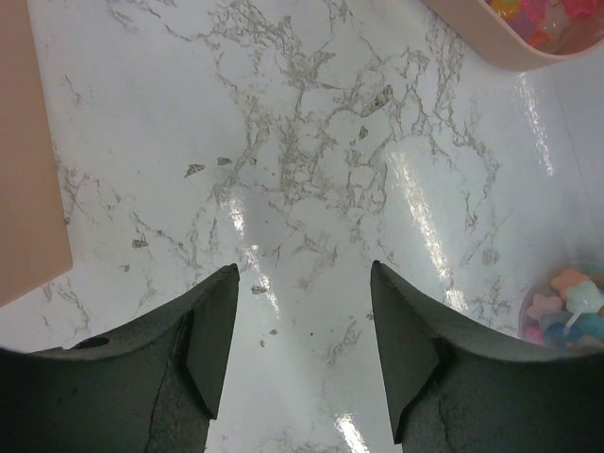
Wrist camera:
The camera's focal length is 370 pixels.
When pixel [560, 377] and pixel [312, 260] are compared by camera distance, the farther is pixel [312, 260].
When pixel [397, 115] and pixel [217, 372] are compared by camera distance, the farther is pixel [397, 115].
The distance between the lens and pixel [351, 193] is 248 mm.
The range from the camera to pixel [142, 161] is 237 mm.
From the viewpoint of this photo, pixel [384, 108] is 238 mm away.
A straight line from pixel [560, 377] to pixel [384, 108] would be 218 mm long.
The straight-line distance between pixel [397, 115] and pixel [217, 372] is 192 mm.
